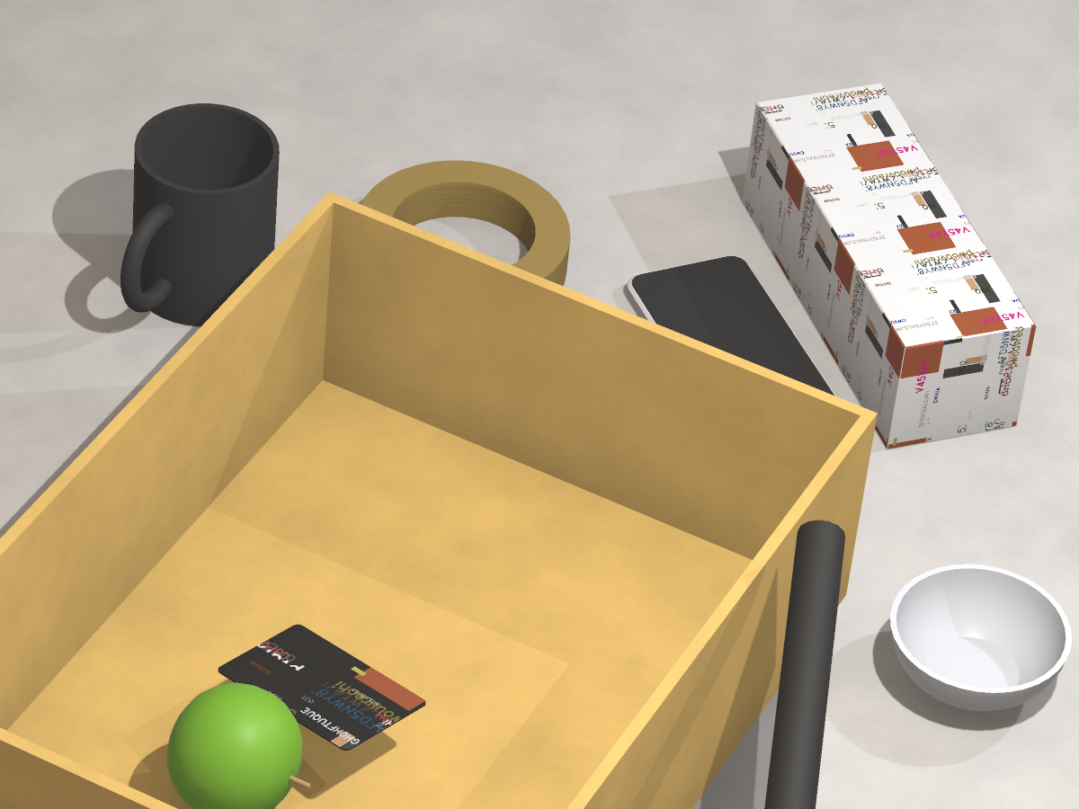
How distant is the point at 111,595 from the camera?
7.063ft

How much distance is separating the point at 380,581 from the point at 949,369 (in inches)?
12.31

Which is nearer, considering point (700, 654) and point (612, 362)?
point (700, 654)

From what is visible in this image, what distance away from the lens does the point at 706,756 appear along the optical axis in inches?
82.17

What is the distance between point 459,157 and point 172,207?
0.224 m

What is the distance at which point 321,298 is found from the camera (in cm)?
225.6

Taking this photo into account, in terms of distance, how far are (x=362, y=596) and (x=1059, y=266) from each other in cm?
46.5

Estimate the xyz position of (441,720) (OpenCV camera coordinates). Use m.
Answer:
(-0.046, 0.149, 2.127)

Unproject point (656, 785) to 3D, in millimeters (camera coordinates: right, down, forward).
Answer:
(53, 171, 2026)

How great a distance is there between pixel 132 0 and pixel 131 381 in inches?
12.68

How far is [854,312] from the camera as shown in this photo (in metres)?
2.309

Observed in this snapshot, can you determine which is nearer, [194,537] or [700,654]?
[700,654]

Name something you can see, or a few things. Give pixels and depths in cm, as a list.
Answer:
- mug (199, 209): 227.7 cm
- bowl (979, 635): 219.6 cm

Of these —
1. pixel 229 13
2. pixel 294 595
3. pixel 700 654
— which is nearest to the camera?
pixel 700 654

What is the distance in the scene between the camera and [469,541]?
7.281 ft

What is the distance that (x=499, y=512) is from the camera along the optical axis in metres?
2.236

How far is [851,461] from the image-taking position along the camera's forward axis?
2127 millimetres

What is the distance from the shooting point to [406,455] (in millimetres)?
2263
